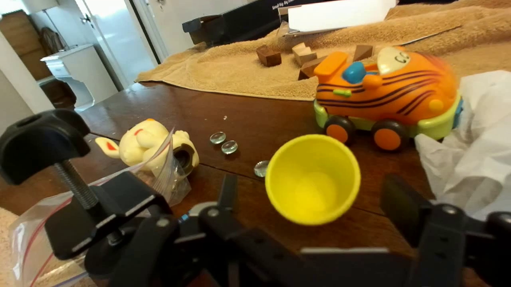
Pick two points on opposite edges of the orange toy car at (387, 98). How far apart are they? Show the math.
Real size ≈ 8.7 cm
Edges: (387, 47), (387, 150)
Apparent size = 150 − 47 = 103 px
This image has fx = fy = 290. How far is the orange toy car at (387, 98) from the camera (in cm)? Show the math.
Distance = focal length × real size ÷ apparent size = 290 × 8.7 ÷ 103 = 24.5 cm
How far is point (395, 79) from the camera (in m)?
0.23
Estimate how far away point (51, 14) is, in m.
3.07
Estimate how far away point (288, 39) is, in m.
0.53
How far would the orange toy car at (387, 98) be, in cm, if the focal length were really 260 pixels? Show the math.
Distance = focal length × real size ÷ apparent size = 260 × 8.7 ÷ 103 = 22.0 cm
